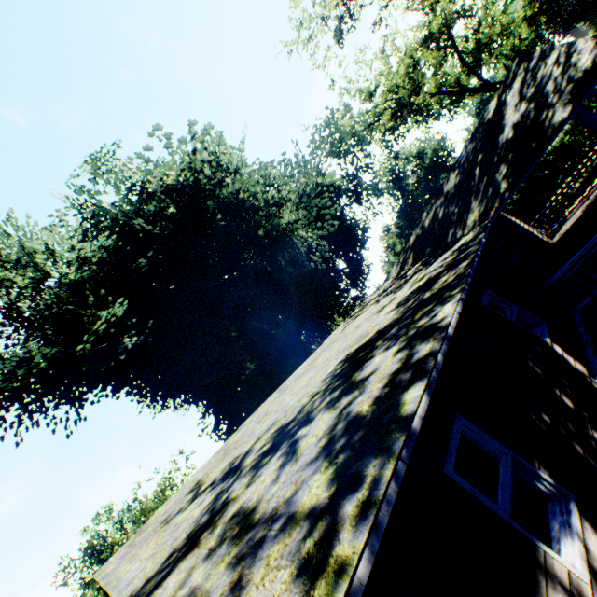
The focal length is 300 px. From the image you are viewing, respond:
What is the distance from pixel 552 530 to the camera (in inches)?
197

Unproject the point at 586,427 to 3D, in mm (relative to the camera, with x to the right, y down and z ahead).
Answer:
(4756, 2135, 4934)

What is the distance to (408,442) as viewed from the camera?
2244 mm

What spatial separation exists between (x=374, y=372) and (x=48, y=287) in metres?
15.8

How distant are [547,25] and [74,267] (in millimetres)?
89953

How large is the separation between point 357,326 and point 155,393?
18.6 metres

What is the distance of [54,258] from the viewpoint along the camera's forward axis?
45.1 feet

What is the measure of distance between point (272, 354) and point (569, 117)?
20.5m

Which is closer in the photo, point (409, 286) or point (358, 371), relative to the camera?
point (358, 371)

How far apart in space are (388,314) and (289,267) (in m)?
15.0

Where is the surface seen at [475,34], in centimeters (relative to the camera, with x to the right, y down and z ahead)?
(1557, -2330, 2630)

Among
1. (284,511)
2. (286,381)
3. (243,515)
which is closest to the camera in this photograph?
(284,511)

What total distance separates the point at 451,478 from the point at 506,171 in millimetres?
8739

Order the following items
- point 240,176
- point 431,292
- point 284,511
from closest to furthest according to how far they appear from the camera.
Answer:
point 284,511, point 431,292, point 240,176

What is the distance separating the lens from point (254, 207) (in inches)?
628

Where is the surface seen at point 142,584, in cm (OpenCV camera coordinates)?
(-177, 323, 338)

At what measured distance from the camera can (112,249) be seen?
18203 millimetres

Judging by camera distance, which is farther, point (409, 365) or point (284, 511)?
point (409, 365)

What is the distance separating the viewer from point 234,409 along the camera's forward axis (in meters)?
23.5

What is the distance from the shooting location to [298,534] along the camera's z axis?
2.04 metres

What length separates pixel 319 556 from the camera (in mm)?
1714

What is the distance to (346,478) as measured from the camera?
2.22 m

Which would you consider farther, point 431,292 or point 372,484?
point 431,292
